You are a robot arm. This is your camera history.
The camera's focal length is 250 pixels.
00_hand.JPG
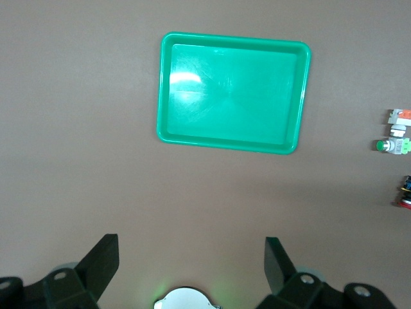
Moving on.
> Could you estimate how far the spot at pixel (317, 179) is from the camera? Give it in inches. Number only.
25
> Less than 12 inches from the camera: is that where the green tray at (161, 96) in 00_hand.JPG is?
no
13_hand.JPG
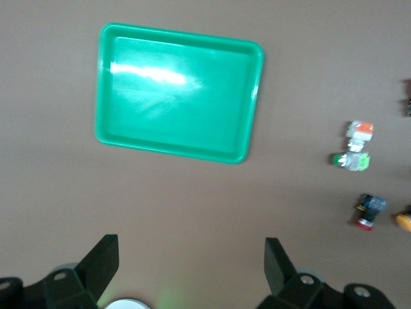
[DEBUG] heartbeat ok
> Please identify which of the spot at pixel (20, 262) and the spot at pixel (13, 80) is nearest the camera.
spot at pixel (13, 80)
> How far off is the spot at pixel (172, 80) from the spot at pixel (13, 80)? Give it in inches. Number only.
14
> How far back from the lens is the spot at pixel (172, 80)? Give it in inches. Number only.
21
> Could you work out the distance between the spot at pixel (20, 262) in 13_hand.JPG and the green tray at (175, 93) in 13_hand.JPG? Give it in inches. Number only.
24
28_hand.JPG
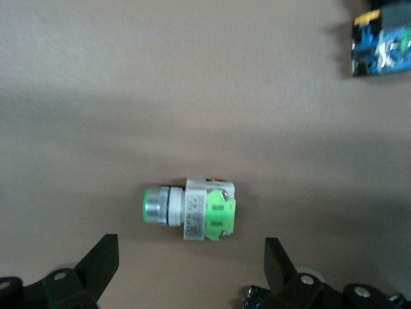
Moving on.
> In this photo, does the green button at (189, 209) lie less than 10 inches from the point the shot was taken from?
yes
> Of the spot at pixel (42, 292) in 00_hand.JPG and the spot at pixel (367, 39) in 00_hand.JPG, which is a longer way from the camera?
spot at pixel (367, 39) in 00_hand.JPG
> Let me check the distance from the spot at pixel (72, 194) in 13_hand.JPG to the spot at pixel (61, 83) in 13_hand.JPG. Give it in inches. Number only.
10
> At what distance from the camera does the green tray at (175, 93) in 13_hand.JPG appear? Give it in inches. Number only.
21
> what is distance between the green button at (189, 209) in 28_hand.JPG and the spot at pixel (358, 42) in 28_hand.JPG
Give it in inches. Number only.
6
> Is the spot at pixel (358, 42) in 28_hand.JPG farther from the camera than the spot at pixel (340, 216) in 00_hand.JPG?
no
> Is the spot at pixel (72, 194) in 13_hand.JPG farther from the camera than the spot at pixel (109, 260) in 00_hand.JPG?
yes
